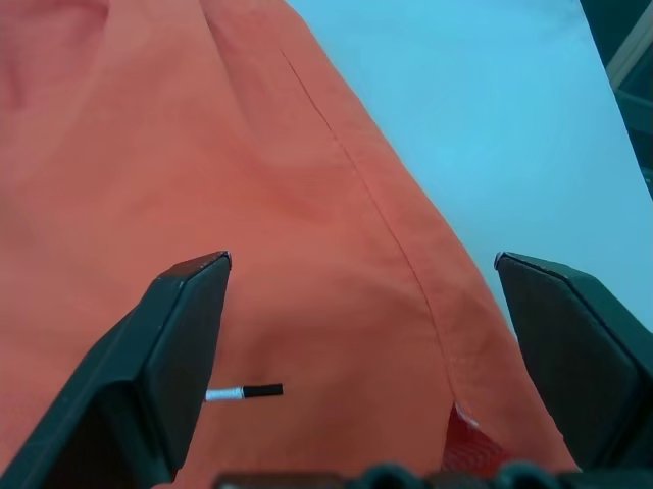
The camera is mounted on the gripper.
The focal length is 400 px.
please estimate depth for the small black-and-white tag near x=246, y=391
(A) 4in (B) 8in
(A)
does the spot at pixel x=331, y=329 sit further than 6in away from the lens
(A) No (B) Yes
(A)
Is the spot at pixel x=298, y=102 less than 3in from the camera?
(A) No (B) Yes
(A)
